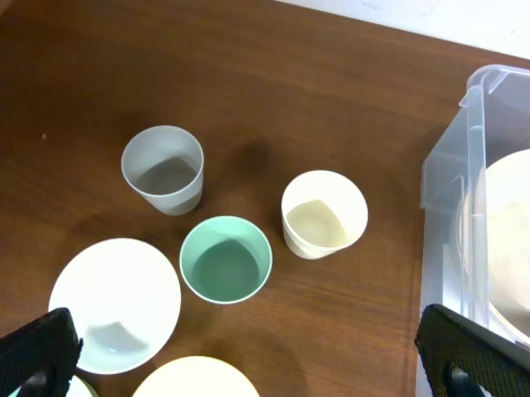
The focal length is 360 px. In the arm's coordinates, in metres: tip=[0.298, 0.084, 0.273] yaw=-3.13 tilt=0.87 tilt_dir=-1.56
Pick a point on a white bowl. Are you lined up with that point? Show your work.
White bowl: pixel (116, 287)
Spot straight below the gripper: (247, 348)
Error right in the image: about -0.137 m
Error up in the image: about 0.058 m
Image right, in the arm's axes = (cos(yaw), sin(yaw)) = (cos(-3.13), sin(-3.13)) = (-1.000, -0.012)
Image up, in the arm's axes = (-sin(yaw), cos(yaw)) = (0.012, -1.000)
Move = error right * image right + error up * image up = -0.137 * (-1.000, -0.012) + 0.058 * (0.012, -1.000) = (0.138, -0.056) m
Target = tip + move = (0.298, 0.084) + (0.138, -0.056) = (0.436, 0.028) m
Distance to move = sqrt(0.138^2 + (-0.056)^2) = 0.149 m
Lined up (within 0.02 m)? 0.149 >= 0.02, so no
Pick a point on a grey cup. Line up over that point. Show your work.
Grey cup: pixel (163, 154)
Spot straight below the gripper: (247, 348)
Error right in the image: about -0.094 m
Error up in the image: about 0.193 m
Image right, in the arm's axes = (cos(yaw), sin(yaw)) = (cos(-3.13), sin(-3.13)) = (-1.000, -0.012)
Image up, in the arm's axes = (-sin(yaw), cos(yaw)) = (0.012, -1.000)
Move = error right * image right + error up * image up = -0.094 * (-1.000, -0.012) + 0.193 * (0.012, -1.000) = (0.096, -0.192) m
Target = tip + move = (0.298, 0.084) + (0.096, -0.192) = (0.394, -0.108) m
Distance to move = sqrt(0.096^2 + (-0.192)^2) = 0.215 m
Already lined up (within 0.02 m)? 0.215 >= 0.02, so no
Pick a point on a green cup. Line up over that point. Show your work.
Green cup: pixel (226, 254)
Spot straight below the gripper: (247, 348)
Error right in the image: about -0.023 m
Error up in the image: about 0.092 m
Image right, in the arm's axes = (cos(yaw), sin(yaw)) = (cos(-3.13), sin(-3.13)) = (-1.000, -0.012)
Image up, in the arm's axes = (-sin(yaw), cos(yaw)) = (0.012, -1.000)
Move = error right * image right + error up * image up = -0.023 * (-1.000, -0.012) + 0.092 * (0.012, -1.000) = (0.024, -0.092) m
Target = tip + move = (0.298, 0.084) + (0.024, -0.092) = (0.322, -0.008) m
Distance to move = sqrt(0.024^2 + (-0.092)^2) = 0.095 m
Already lined up (within 0.02 m)? 0.095 >= 0.02, so no
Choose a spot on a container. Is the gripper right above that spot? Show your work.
Container: pixel (529, 109)
Spot straight below the gripper: (247, 348)
Error right in the image: about 0.265 m
Error up in the image: about 0.211 m
Image right, in the arm's axes = (cos(yaw), sin(yaw)) = (cos(-3.13), sin(-3.13)) = (-1.000, -0.012)
Image up, in the arm's axes = (-sin(yaw), cos(yaw)) = (0.012, -1.000)
Move = error right * image right + error up * image up = 0.265 * (-1.000, -0.012) + 0.211 * (0.012, -1.000) = (-0.262, -0.214) m
Target = tip + move = (0.298, 0.084) + (-0.262, -0.214) = (0.036, -0.130) m
Distance to move = sqrt((-0.262)^2 + (-0.214)^2) = 0.338 m
Lined up (within 0.02 m)? 0.338 >= 0.02, so no
